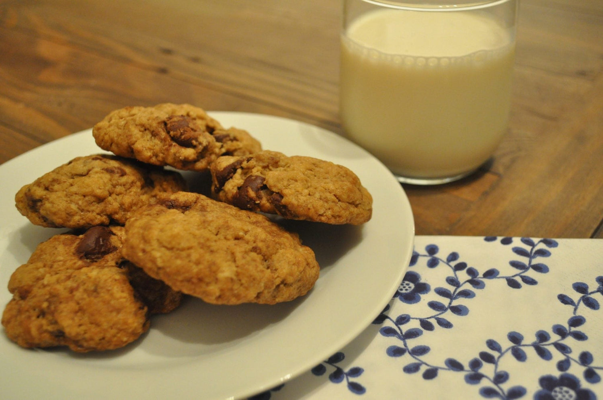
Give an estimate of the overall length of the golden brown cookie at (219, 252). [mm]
Looks like 70 mm.
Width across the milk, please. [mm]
My estimate is 78 mm.
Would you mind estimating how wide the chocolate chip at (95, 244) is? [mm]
It's about 12 mm across.
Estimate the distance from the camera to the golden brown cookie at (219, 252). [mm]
The camera is 291 mm from the golden brown cookie at (219, 252).
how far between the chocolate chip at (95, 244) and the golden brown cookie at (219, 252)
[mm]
I get 52 mm.
